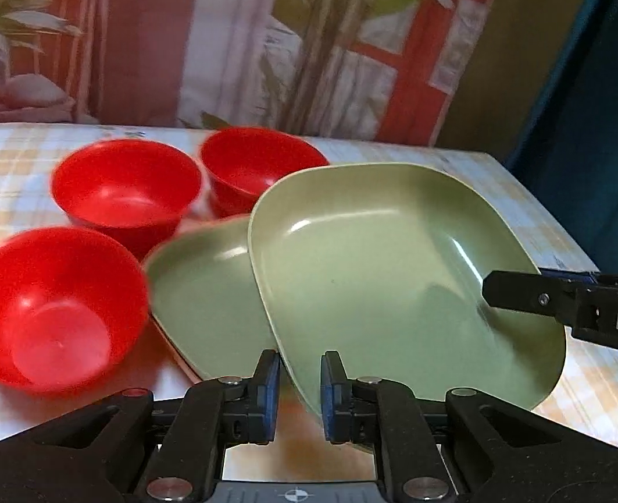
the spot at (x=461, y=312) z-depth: 21.2cm
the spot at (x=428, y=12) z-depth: 52.7cm
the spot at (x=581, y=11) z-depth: 60.2cm
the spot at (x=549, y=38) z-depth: 64.0cm
